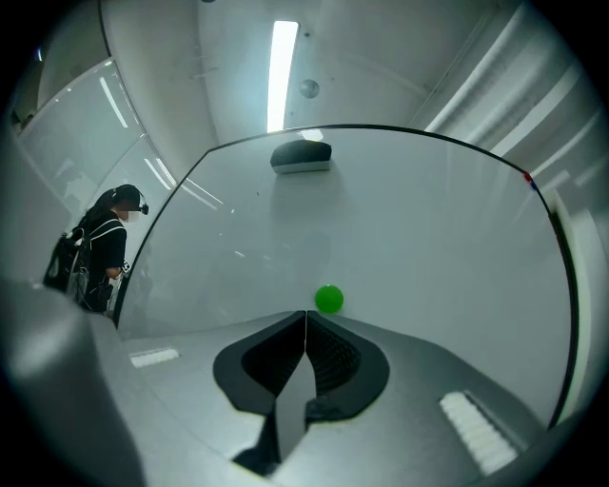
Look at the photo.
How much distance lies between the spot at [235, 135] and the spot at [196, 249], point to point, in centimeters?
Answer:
285.1
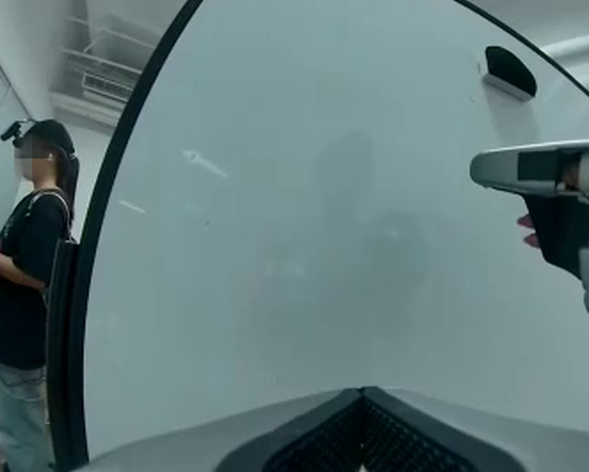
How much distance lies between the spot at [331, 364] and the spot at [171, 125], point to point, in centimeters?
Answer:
29.5
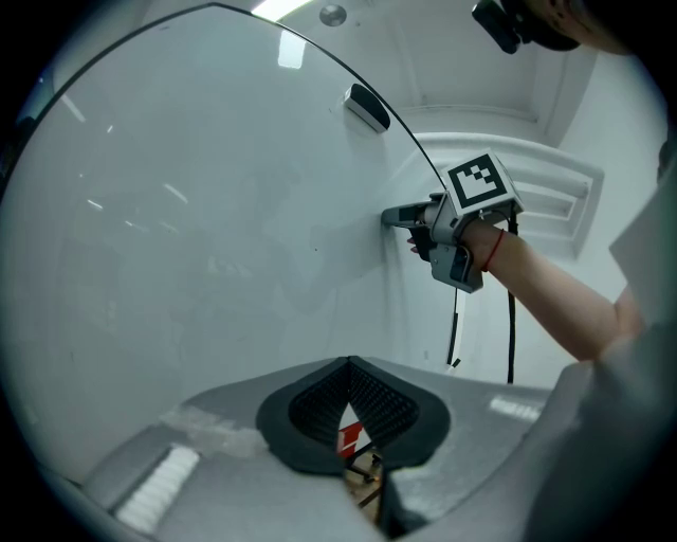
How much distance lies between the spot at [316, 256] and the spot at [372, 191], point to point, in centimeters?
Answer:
16.6
